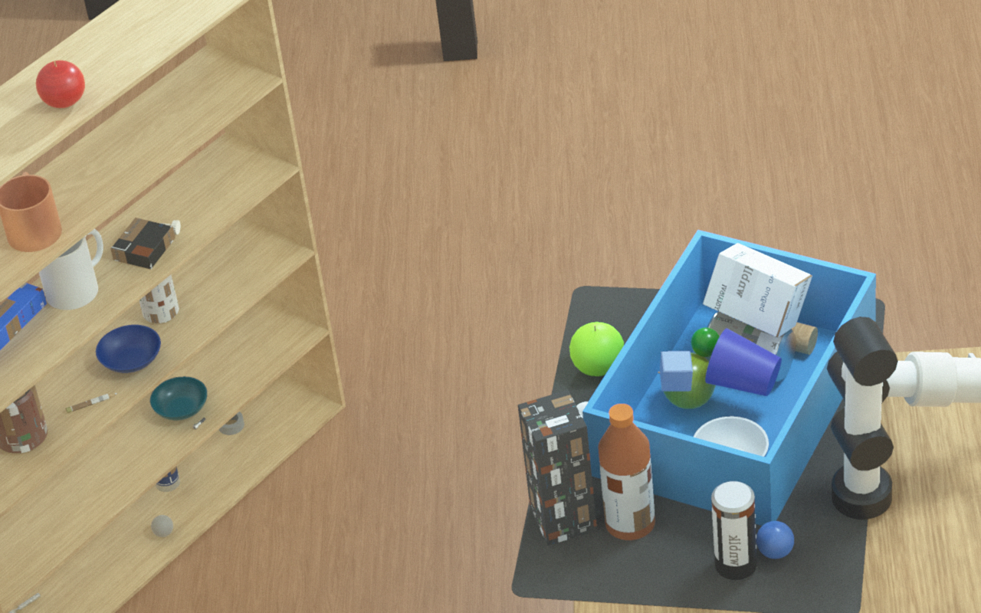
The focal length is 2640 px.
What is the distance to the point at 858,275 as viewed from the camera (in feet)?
11.685

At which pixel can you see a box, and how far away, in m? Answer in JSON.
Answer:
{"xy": [558, 467], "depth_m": 3.324}

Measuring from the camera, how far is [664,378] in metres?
3.472

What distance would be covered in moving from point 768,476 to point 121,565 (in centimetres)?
171.4

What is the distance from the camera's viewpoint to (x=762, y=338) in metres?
3.552

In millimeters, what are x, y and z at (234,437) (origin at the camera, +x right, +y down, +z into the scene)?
(-475, 243, 4912)

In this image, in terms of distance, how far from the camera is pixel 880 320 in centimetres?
366.4

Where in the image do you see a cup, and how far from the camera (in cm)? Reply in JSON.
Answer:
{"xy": [742, 365], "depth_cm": 346.6}

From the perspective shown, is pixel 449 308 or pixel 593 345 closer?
pixel 593 345

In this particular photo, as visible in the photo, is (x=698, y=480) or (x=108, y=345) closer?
(x=698, y=480)

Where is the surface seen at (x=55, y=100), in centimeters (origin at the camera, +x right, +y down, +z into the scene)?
(-66.9, -31.7, 406.4)

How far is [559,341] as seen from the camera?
503.3 cm

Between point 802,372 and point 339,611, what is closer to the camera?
point 802,372

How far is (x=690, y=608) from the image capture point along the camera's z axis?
3.313 meters

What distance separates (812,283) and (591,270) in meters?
1.580

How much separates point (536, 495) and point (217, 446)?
1.611m

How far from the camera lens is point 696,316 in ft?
12.139

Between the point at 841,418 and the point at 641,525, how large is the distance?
0.291 m

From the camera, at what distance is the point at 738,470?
3353 millimetres
